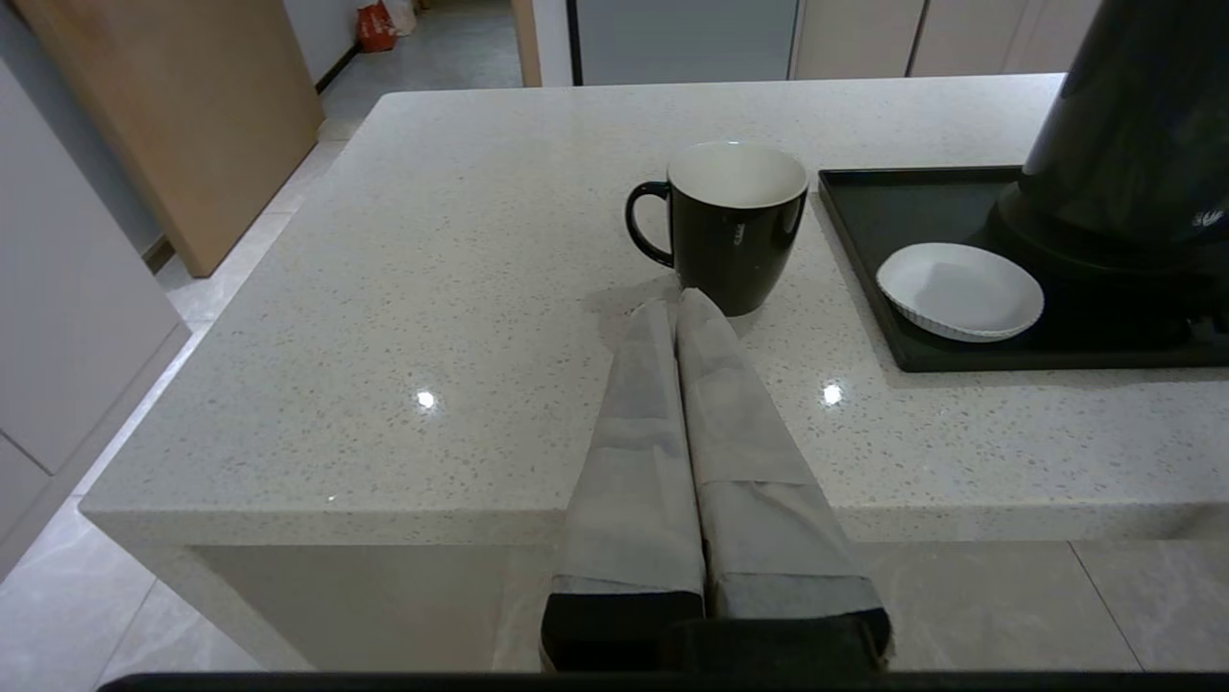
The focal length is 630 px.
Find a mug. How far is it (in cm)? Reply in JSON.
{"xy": [733, 222], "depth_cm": 38.5}
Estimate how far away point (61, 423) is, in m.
1.447
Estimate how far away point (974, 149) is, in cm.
63.5
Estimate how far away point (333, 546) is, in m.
0.366
